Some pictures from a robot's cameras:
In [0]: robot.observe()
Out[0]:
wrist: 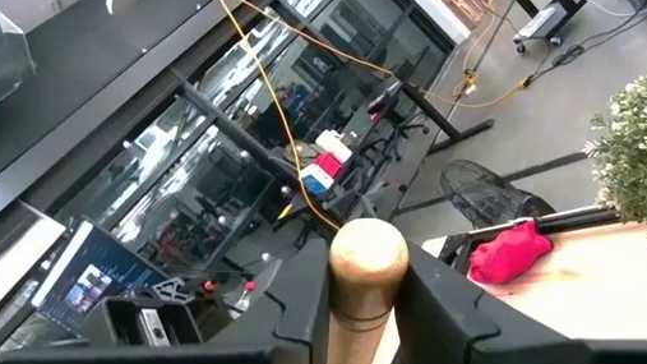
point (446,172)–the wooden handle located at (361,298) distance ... 2.06 meters
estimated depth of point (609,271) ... 0.54 meters
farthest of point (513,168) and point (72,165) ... Point (72,165)
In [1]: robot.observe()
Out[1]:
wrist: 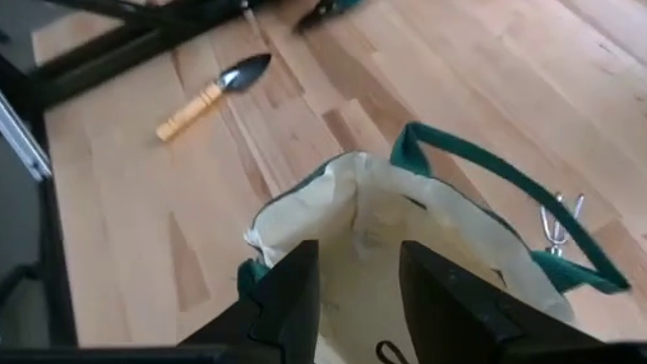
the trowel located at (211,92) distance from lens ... 0.51 meters
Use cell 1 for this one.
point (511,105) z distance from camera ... 0.43 meters
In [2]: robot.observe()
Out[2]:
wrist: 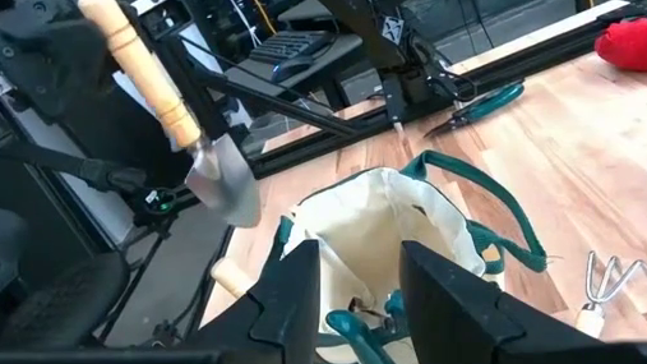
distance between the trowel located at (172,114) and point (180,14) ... 0.12 meters
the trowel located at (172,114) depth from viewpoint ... 0.25 meters
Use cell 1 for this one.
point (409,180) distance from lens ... 0.26 meters
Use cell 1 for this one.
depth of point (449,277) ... 0.08 meters
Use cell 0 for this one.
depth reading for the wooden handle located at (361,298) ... 0.09 meters
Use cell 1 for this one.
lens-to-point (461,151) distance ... 0.26 meters
